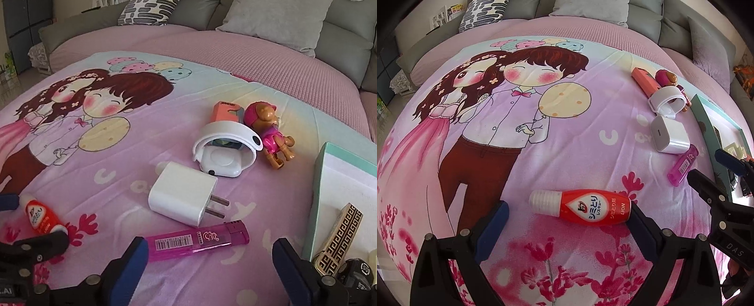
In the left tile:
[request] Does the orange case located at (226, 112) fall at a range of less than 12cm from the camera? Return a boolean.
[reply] False
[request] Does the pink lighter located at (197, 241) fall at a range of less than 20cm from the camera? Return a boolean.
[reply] True
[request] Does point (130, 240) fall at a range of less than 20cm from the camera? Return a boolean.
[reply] True
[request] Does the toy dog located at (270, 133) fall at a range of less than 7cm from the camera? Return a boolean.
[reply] False
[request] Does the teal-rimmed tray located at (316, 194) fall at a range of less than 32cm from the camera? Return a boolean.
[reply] True
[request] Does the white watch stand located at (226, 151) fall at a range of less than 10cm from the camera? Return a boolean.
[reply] False
